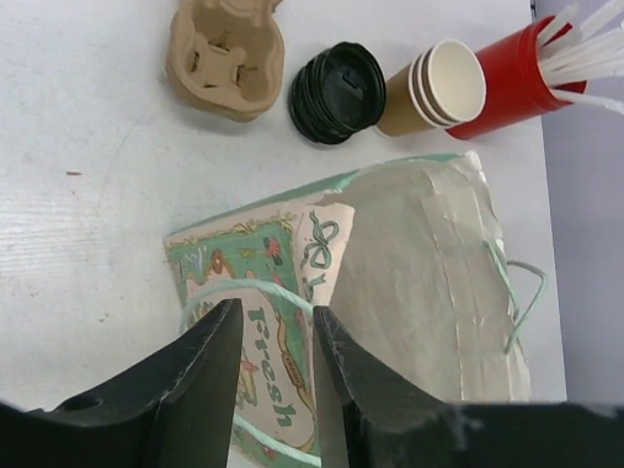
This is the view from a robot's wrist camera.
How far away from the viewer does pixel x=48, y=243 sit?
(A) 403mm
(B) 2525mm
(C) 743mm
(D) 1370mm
A
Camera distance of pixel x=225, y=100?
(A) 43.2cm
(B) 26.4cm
A
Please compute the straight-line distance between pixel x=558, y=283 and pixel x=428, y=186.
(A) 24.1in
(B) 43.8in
A
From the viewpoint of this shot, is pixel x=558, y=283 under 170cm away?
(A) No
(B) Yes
B
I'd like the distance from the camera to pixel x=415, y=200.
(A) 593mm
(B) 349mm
B
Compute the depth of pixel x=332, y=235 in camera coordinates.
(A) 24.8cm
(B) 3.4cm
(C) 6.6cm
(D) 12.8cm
A
